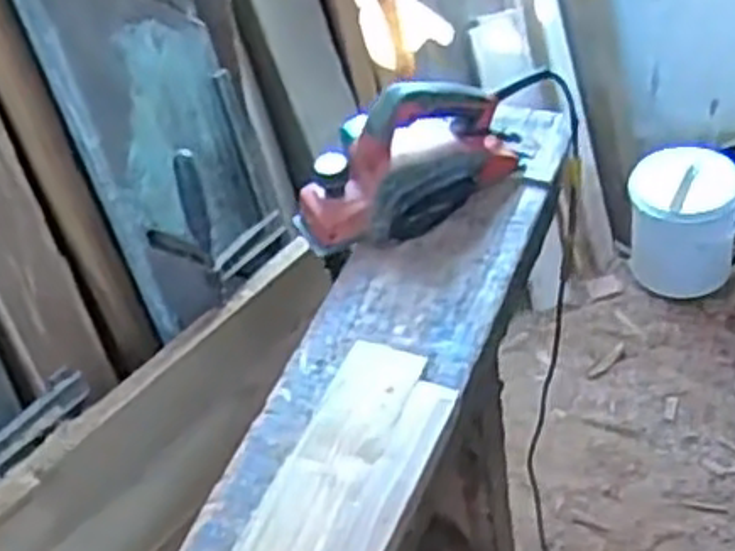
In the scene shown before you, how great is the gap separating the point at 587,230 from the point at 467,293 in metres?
0.760

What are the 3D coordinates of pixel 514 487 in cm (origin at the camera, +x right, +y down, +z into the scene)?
(22.4, 32.3, 152.7)

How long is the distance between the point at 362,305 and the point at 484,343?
0.139m

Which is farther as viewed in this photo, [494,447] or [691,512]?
[691,512]

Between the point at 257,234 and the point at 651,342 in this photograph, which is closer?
the point at 257,234

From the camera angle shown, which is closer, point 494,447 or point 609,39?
point 494,447

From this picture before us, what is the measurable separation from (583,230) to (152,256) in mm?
816

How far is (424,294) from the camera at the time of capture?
1092mm

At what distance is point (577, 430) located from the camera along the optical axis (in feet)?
5.269

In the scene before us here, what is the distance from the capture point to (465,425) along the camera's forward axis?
3.576 ft

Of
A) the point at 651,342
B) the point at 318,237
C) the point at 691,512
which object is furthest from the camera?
the point at 651,342

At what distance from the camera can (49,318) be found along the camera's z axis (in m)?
1.238

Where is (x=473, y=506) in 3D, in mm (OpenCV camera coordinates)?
(133, 288, 1254)

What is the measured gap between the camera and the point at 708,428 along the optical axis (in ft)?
5.253

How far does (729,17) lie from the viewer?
174.4 centimetres

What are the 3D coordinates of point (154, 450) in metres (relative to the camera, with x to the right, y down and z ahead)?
(-0.259, 0.213, 1.228)

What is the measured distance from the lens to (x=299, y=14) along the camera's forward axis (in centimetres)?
142.8

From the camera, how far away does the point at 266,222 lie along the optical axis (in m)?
1.346

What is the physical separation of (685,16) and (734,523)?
2.886 feet

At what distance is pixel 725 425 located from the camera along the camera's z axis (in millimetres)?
1597

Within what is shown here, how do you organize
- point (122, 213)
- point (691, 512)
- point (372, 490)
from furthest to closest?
1. point (691, 512)
2. point (122, 213)
3. point (372, 490)

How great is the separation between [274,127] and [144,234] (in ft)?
0.854

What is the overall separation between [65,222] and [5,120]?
0.143m
